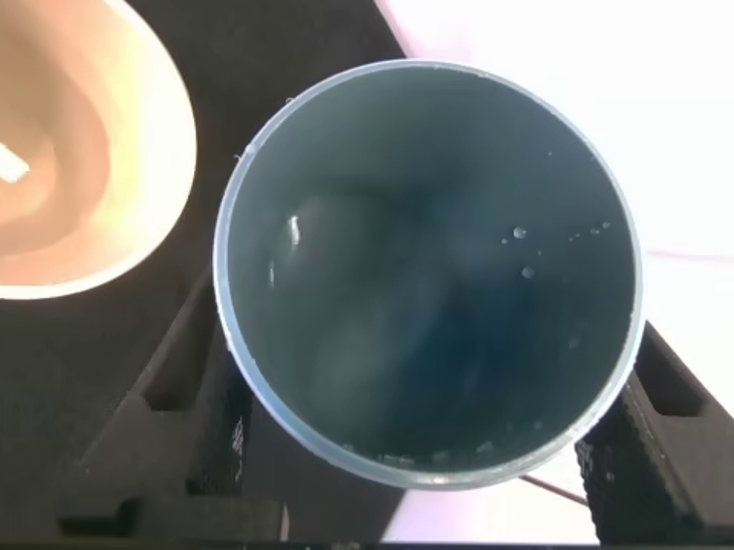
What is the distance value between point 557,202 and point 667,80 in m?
0.28

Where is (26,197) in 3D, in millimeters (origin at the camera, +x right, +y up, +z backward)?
(-130, 30, -189)

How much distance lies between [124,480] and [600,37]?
350 mm

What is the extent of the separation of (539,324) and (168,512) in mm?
78

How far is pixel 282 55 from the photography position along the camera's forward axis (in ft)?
0.94

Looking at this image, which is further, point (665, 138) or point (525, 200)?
point (665, 138)

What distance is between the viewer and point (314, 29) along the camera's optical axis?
0.30m

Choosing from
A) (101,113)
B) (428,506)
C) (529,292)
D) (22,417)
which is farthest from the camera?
(428,506)

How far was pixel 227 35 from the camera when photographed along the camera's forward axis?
0.851 feet

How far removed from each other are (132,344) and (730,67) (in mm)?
368

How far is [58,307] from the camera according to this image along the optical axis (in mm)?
213

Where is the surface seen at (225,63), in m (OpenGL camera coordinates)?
(-0.074, 0.111, -0.260)

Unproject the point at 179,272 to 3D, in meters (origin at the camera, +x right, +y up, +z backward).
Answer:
(-0.094, 0.001, -0.250)

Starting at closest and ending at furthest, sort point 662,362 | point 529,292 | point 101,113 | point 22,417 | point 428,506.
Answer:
point 662,362
point 529,292
point 101,113
point 22,417
point 428,506

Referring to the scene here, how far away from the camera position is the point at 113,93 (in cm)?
15.8

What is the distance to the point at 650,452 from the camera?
0.241 ft

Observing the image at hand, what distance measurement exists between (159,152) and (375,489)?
0.30m

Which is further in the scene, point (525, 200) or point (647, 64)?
point (647, 64)

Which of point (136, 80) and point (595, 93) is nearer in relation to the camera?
point (136, 80)

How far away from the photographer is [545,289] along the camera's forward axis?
0.346 ft

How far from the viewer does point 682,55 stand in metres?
0.30

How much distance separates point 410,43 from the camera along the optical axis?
361mm
